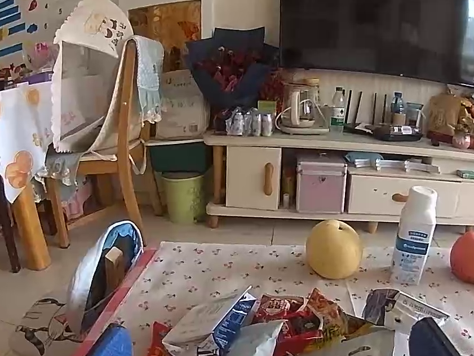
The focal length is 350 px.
Suppose the yellow pear at column 333, row 250 got nudged directly away from the white bottle at column 413, row 236. Would it move to the right or left in the image? -> Left
Picture this frame reflected across its horizontal center line. On which side of the yellow pear at column 333, row 250, left or right, does the white bottle at column 413, row 236 land? -> Right
